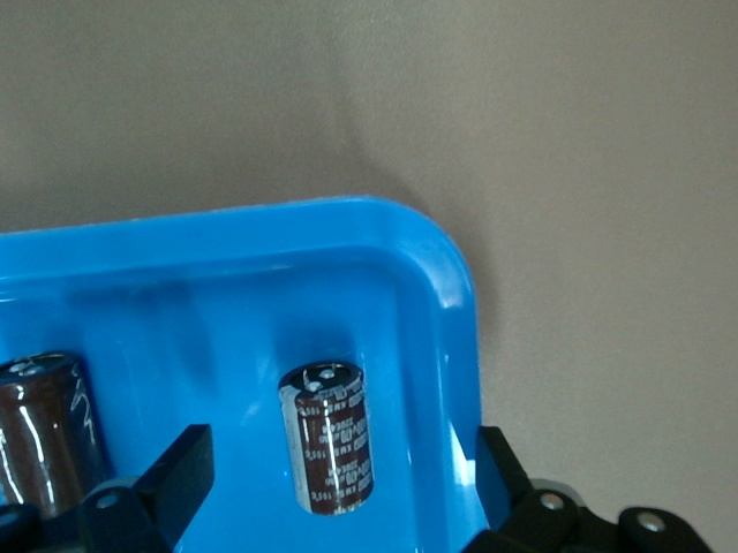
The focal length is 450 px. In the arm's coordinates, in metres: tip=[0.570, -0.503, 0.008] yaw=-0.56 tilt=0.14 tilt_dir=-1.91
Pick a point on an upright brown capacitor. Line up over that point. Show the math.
Upright brown capacitor: pixel (329, 436)
Spot straight below the gripper: (344, 450)
Offset right in the image ≈ -0.004 m
Offset up in the image ≈ 0.015 m
Image right, in the arm's axes = (cos(yaw), sin(yaw)) = (cos(-0.56), sin(-0.56)) = (0.847, -0.531)
Image up, in the arm's axes = (-sin(yaw), cos(yaw)) = (0.531, 0.847)
Move = offset right × image right + offset up × image up = -0.004 × (0.847, -0.531) + 0.015 × (0.531, 0.847) = (0.005, 0.015) m
New position = tip + move = (0.570, -0.503) + (0.005, 0.015) = (0.575, -0.488) m
Length of the move = √(0.005² + 0.015²) = 0.016 m
Already lined up (within 0.02 m)? 0.016 < 0.02, so yes
